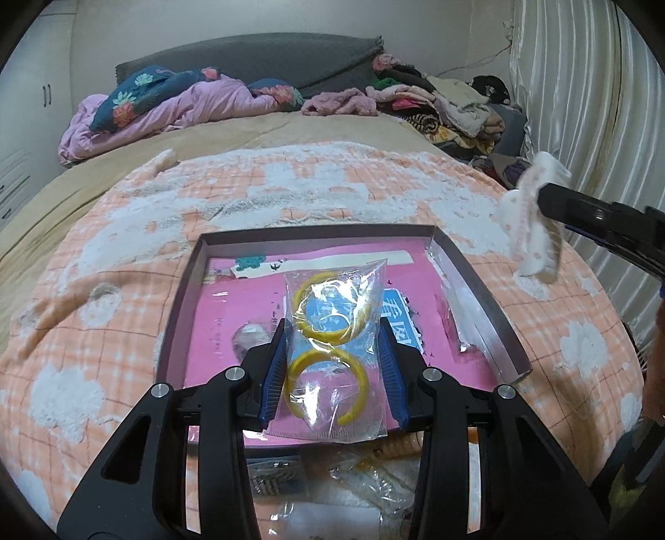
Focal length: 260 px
measured depth of pixel [128, 294]: 23.0 centimetres.
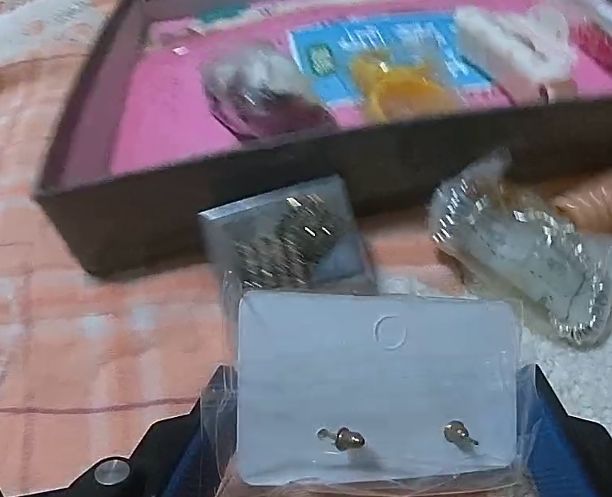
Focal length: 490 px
measured depth of pixel [42, 198]: 14.1 centimetres.
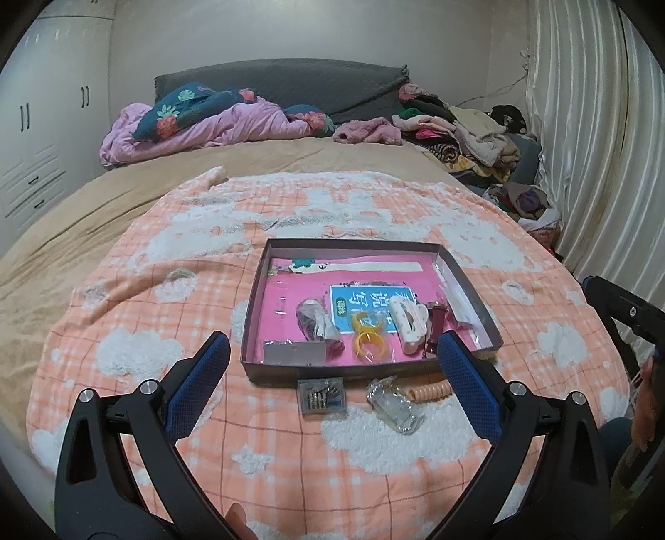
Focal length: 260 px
measured depth of pixel [362, 176]: 80.4 centimetres.
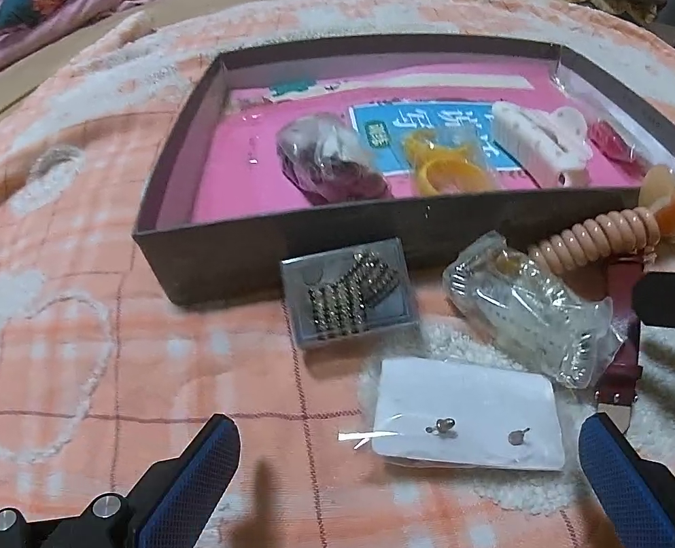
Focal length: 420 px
measured depth of pixel [127, 138]: 28.0 centimetres.
